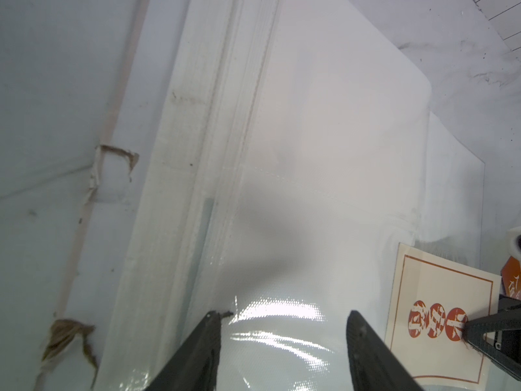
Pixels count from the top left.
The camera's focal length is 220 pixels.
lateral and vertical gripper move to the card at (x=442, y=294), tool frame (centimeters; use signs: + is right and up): (14.4, -6.8)
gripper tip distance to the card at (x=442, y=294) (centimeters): 17.4
